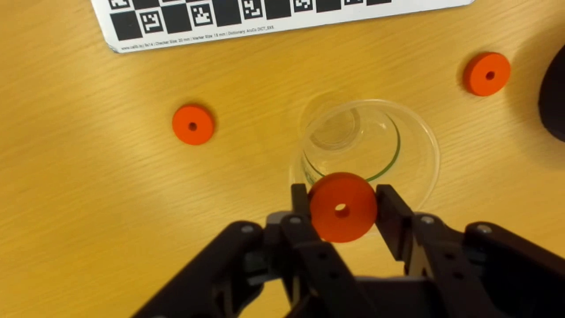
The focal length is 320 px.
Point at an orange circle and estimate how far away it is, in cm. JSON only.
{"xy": [487, 70], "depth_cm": 27.6}
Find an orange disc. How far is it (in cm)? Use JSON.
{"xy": [342, 193], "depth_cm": 16.5}
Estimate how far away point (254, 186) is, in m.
0.325
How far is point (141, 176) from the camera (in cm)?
31.6
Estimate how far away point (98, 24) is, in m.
0.261
